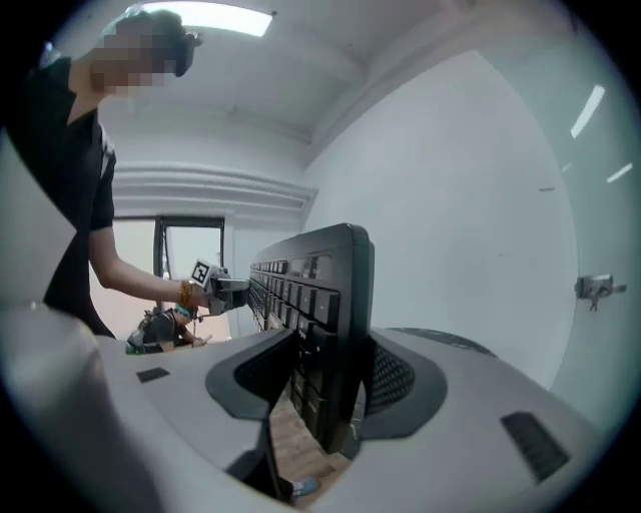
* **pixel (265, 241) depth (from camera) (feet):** 6.4
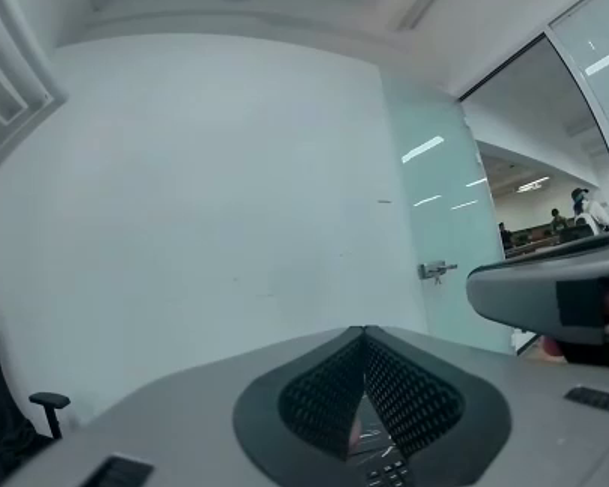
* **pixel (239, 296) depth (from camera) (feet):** 3.2
